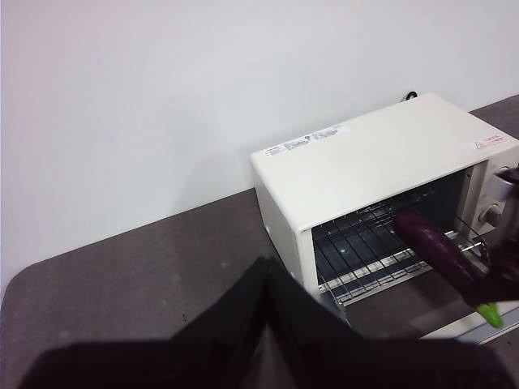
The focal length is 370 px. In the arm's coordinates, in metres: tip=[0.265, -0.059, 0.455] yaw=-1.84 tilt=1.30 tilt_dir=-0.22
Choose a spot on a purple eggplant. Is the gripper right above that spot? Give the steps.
Purple eggplant: at (448, 263)
Going straight down, the gripper lands: below the image
Error right in the image ≈ 0.186 m
Error up in the image ≈ 0.250 m
Image right, in the arm's axes = (cos(yaw), sin(yaw)) = (cos(-1.84), sin(-1.84)) = (-0.266, -0.964)
Image up, in the arm's axes = (-sin(yaw), cos(yaw)) = (0.964, -0.266)
Move = error right × image right + error up × image up = 0.186 × (-0.266, -0.964) + 0.250 × (0.964, -0.266) = (0.192, -0.246) m
New position = tip + move = (0.265, -0.059) + (0.192, -0.246) = (0.457, -0.305) m
Distance to move = √(0.192² + (-0.246)²) = 0.312 m
Lined up (within 0.02 m)? 0.312 ≥ 0.02, so no
